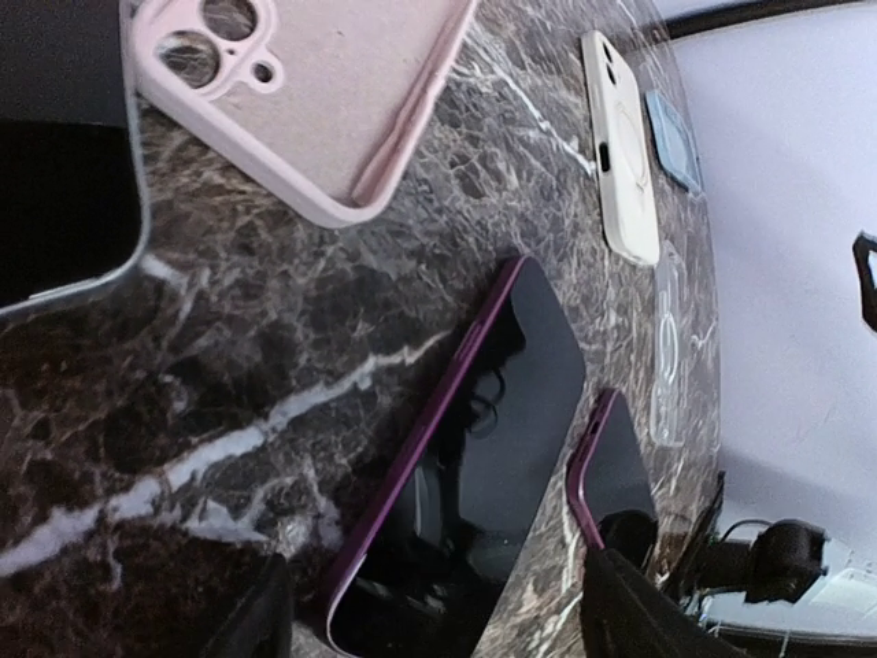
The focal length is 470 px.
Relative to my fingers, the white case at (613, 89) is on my right.
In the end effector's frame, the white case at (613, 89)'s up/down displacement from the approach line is 123mm up.
